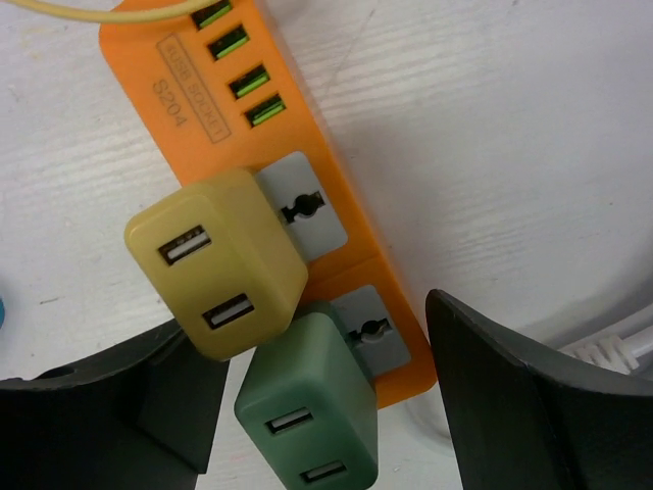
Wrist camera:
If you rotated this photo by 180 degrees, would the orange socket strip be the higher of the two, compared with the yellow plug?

No.

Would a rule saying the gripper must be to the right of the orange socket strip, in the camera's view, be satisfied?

Yes.

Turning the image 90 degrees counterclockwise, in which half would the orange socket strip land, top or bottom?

Bottom.

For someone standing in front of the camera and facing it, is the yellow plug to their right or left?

Right.

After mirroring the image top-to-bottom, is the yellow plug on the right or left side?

Left.

